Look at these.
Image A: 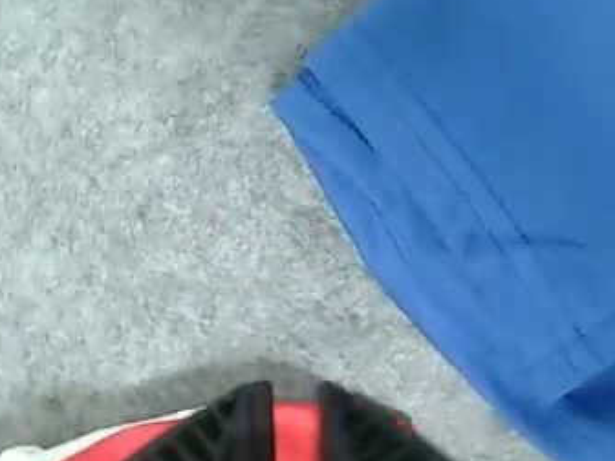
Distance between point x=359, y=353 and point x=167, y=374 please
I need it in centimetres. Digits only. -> 6.3
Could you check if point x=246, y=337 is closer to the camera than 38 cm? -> yes
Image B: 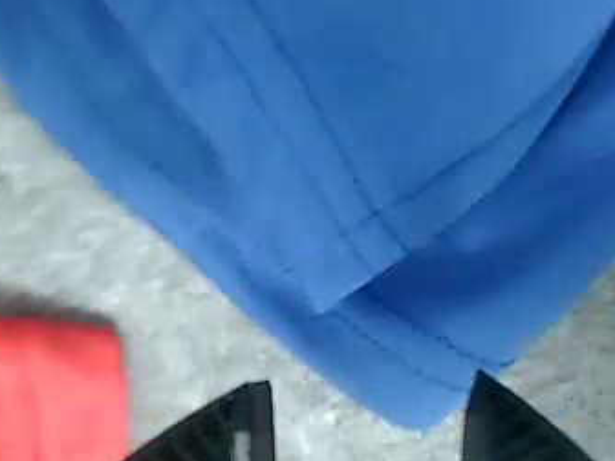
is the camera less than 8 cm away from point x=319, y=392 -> no
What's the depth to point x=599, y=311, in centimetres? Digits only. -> 17.4
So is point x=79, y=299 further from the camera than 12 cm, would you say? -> yes
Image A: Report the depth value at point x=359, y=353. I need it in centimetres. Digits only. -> 24.6
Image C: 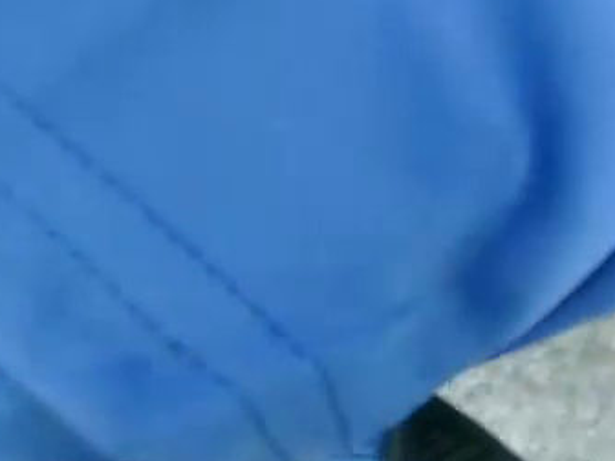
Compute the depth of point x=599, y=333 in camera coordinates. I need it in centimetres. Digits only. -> 13.3
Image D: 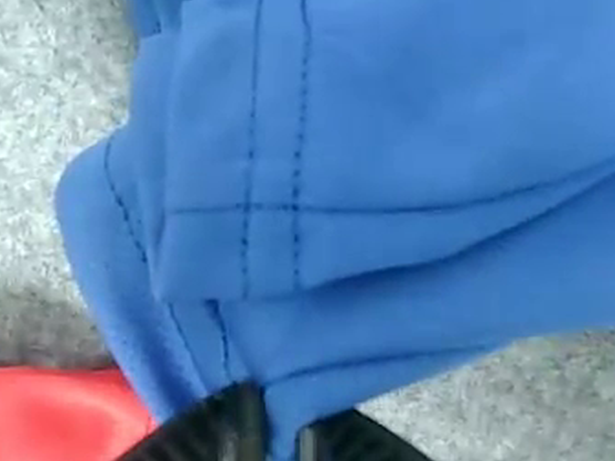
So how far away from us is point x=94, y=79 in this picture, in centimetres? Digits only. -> 16.5
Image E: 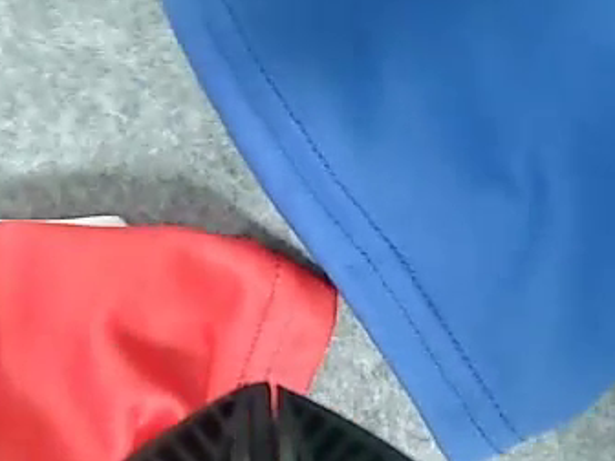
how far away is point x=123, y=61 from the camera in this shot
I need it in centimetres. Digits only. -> 21.2
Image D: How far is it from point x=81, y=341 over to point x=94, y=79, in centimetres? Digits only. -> 5.8
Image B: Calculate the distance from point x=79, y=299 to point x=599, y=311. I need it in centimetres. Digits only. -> 10.7
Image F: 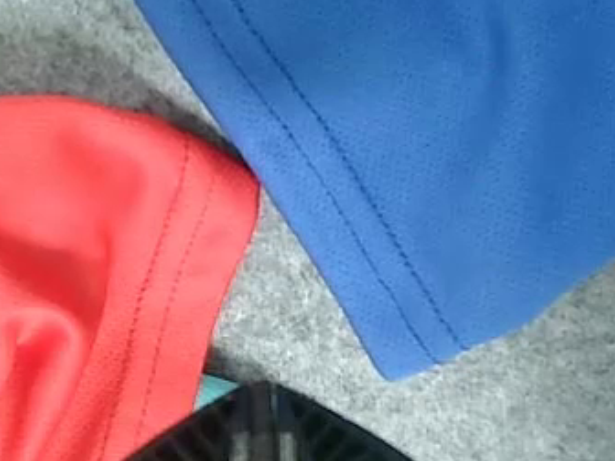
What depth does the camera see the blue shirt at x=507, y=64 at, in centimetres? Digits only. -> 17.2
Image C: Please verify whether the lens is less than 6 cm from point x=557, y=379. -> no
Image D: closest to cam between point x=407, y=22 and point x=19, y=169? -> point x=407, y=22
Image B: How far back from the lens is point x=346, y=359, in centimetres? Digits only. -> 15.8
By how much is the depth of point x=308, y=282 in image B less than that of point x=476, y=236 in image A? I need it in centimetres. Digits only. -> 8.1
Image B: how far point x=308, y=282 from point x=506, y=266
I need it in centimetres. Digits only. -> 3.8
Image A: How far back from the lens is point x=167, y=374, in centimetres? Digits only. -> 26.1
